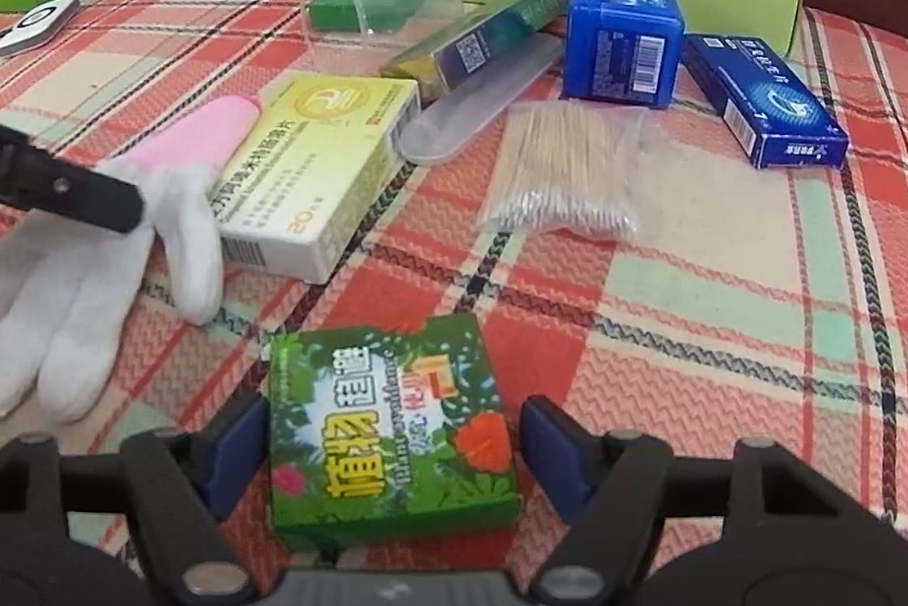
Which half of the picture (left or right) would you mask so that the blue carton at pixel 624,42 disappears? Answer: right
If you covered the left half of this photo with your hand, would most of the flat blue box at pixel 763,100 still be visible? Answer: yes
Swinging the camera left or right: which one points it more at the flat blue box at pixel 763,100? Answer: right
